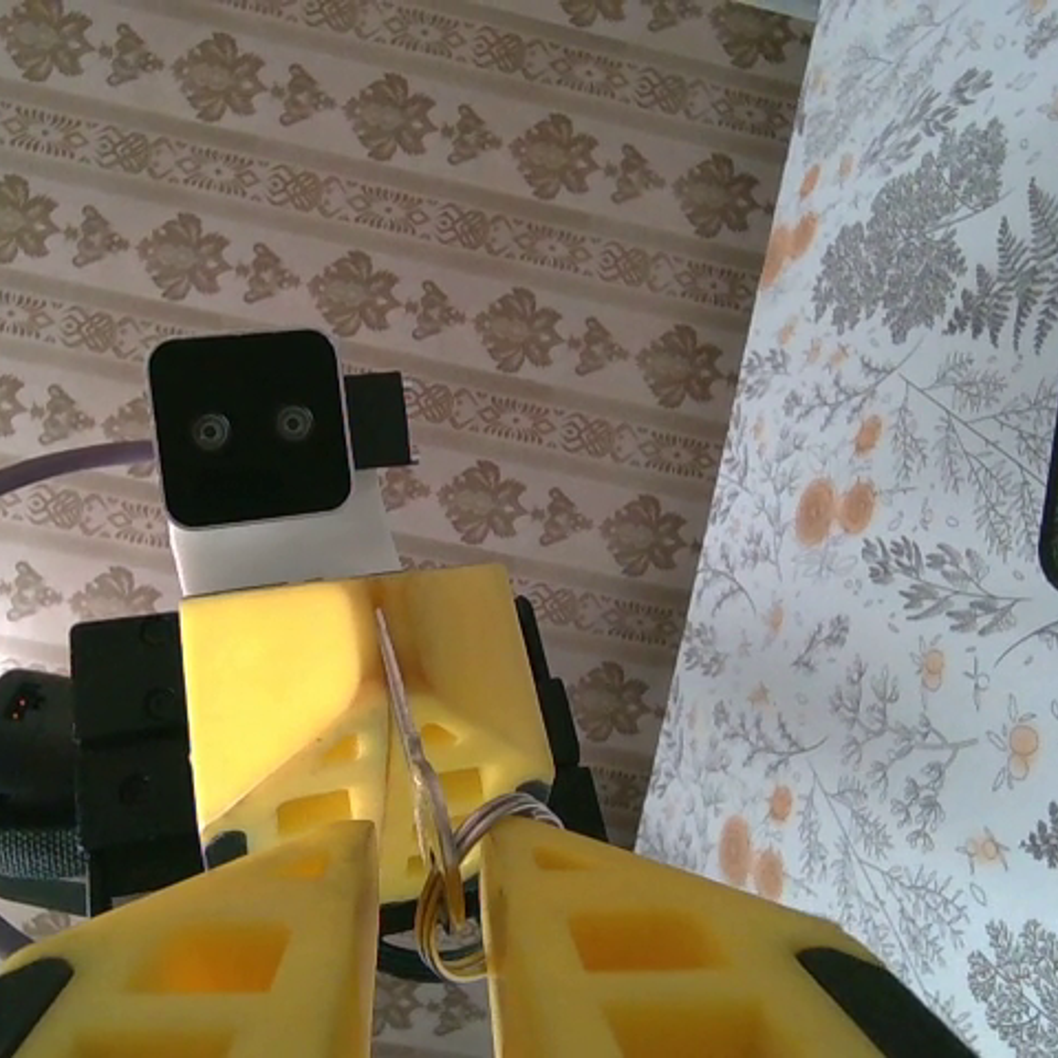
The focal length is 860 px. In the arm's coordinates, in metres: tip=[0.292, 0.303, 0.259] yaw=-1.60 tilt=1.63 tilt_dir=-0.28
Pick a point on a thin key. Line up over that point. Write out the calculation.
Thin key: pixel (406, 717)
Spot straight below the gripper: right of the image
Gap right in the image ≈ 0.012 m (as if seen from straight overhead; perspective puts the point's pixel left of the landing spot)
Gap up in the image ≈ 0.008 m
Image right, in the arm's axes = (cos(yaw), sin(yaw)) = (cos(-1.60), sin(-1.60)) = (-0.029, -1.000)
Image up, in the arm's axes = (-sin(yaw), cos(yaw)) = (1.000, -0.029)
Move = gap right × image right + gap up × image up = 0.012 × (-0.029, -1.000) + 0.008 × (1.000, -0.029) = (0.008, -0.012) m
Goal = tip + move = (0.292, 0.303) + (0.008, -0.012) = (0.300, 0.291) m
Distance to move = √(0.008² + (-0.012)²) = 0.014 m
Lined up before moving (within 0.02 m)? 0.014 < 0.02, so yes
